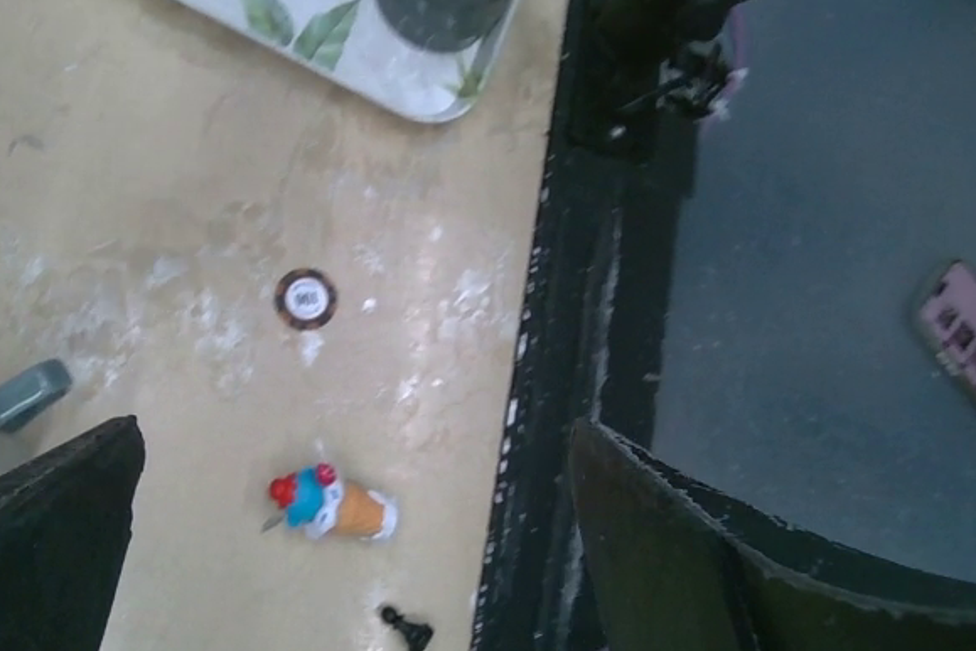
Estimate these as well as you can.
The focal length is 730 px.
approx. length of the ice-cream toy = 7.3 centimeters
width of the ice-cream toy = 3.6 centimeters
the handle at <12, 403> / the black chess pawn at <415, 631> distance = 26.5 centimeters
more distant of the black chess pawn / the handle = the black chess pawn
